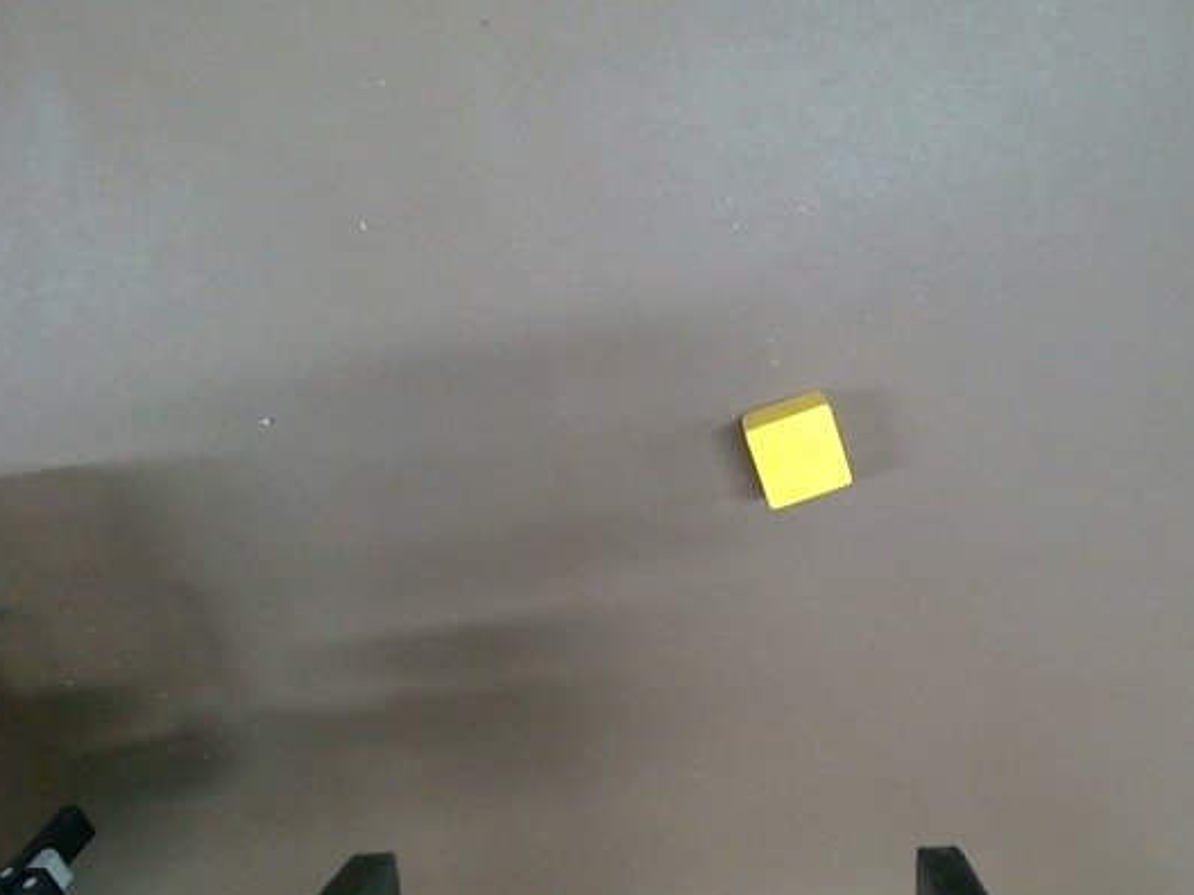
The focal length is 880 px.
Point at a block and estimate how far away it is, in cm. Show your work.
Pixel: (794, 440)
Opposite edges: (754, 463), (838, 435)
Size in pixels = sqrt((838 - 754)^2 + (463 - 435)^2) = 89 px
Physical size ≈ 5.0 cm
Depth = focal length * physical size / size in pixels = 880 * 5.0 / 89 = 49.4 cm
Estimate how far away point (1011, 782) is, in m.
0.625
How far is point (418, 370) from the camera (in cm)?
52.5
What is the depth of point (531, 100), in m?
0.475
